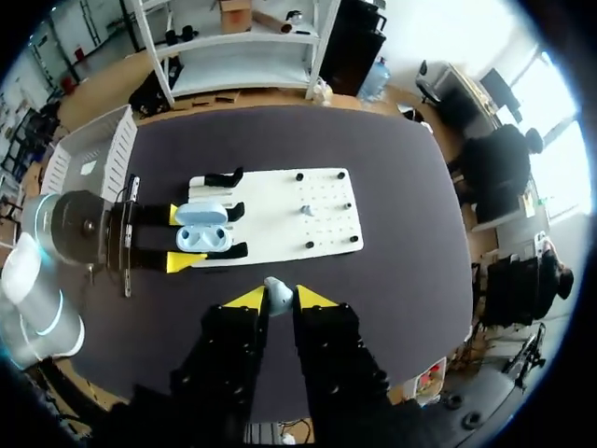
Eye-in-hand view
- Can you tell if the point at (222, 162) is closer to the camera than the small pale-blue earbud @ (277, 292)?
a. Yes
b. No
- b
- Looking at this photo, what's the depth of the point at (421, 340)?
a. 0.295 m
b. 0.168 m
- a
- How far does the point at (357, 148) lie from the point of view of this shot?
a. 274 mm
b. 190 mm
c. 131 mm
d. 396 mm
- d
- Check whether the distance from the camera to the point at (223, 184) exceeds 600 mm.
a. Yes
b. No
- b
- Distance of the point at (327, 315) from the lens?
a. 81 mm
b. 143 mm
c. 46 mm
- a
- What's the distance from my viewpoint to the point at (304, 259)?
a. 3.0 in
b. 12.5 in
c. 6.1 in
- b
